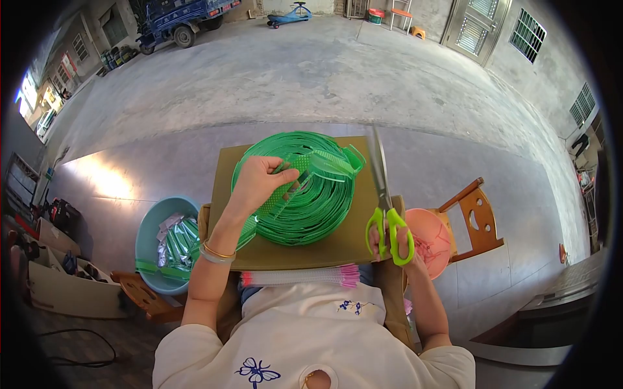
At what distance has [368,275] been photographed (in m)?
0.458

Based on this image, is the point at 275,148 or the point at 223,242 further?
the point at 275,148

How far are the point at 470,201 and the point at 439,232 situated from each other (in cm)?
16.3

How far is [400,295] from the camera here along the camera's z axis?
1.242 feet

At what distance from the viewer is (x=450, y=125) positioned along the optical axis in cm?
128.9

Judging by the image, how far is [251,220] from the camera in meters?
0.347

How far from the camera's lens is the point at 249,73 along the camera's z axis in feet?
5.097

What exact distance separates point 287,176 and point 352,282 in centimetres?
25.5

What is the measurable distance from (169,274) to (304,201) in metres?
0.547

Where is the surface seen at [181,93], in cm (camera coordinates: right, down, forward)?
(-127.4, -104.9, 154.5)

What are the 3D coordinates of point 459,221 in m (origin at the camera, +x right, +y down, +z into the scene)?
(0.906, 0.151, 0.914)

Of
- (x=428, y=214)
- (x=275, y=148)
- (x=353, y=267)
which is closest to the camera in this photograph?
(x=353, y=267)

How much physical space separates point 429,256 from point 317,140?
561 mm

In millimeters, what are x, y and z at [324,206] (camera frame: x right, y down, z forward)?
(38, 22, 412)

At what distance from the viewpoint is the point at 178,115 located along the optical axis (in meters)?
1.389

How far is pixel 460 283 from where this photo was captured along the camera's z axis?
749mm

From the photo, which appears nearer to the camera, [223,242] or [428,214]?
[223,242]

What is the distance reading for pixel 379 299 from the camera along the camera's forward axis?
38.3cm

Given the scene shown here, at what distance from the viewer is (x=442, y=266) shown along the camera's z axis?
20.15 inches

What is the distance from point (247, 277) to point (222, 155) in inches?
13.99

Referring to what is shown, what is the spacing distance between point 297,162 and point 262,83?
153.0 cm

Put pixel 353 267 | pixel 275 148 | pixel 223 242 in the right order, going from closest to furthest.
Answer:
pixel 223 242, pixel 353 267, pixel 275 148
